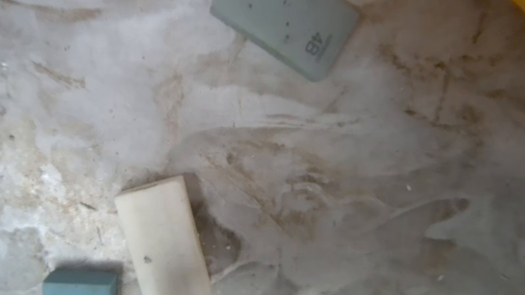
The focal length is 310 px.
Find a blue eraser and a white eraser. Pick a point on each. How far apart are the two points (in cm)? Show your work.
Blue eraser: at (79, 292), depth ≈ 11.3 cm
White eraser: at (153, 207), depth ≈ 10.9 cm
Difference across the image ≈ 4.0 cm
Depth difference = 11.3 − 10.9 = 0.4 cm
Straight-line distance = √(difference across the image² + depth difference²) = √(4.0² + 0.4²) = 4.0 cm
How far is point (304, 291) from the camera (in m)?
0.127
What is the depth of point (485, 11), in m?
0.116
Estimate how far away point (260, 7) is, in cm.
10.1
